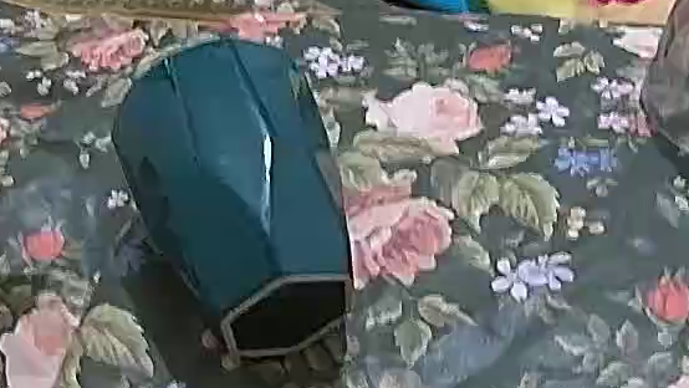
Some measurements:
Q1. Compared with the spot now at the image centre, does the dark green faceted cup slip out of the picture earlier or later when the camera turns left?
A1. later

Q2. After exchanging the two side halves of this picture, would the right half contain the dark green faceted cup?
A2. yes

